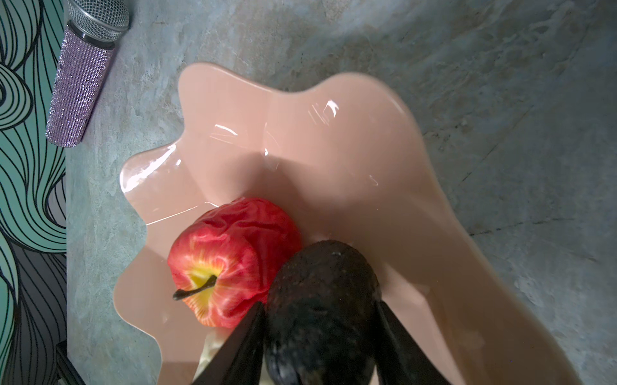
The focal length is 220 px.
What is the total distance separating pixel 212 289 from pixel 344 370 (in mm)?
77

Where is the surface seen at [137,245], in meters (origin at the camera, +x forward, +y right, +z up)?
(0.289, -0.241, -0.070)

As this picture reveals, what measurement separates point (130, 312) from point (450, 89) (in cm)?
26.9

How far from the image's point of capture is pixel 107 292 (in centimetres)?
33.9

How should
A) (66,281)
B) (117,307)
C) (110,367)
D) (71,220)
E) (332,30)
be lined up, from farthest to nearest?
(66,281) > (71,220) > (110,367) > (117,307) > (332,30)

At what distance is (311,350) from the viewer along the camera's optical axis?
0.07 meters

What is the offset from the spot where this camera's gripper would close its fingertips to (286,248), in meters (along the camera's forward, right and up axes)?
(0.029, -0.016, 0.019)

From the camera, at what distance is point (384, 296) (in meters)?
0.12

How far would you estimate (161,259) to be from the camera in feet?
0.59

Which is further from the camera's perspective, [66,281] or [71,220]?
[66,281]

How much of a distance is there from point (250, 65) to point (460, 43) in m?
0.15

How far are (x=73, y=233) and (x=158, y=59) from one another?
36.9 cm

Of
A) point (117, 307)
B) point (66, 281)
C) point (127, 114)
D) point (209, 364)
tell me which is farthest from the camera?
point (66, 281)

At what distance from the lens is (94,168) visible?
1.106 ft

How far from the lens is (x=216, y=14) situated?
0.20 m

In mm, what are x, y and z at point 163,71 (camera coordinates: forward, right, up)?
(240, -171, 123)

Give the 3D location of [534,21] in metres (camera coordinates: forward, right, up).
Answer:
(0.102, 0.103, 0.075)

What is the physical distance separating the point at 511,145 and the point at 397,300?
94 millimetres

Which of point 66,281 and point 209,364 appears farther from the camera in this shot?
point 66,281

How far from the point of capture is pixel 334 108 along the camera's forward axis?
89 mm

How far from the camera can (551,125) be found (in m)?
0.10

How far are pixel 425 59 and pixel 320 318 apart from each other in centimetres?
13.6

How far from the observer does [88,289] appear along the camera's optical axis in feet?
1.23

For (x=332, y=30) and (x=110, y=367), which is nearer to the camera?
(x=332, y=30)

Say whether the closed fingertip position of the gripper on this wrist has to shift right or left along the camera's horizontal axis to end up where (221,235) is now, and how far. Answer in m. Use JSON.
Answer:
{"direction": "left", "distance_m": 0.047}

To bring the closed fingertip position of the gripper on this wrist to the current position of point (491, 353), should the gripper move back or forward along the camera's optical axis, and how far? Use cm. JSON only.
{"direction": "back", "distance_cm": 2.4}

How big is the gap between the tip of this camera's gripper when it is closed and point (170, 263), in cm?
8.3
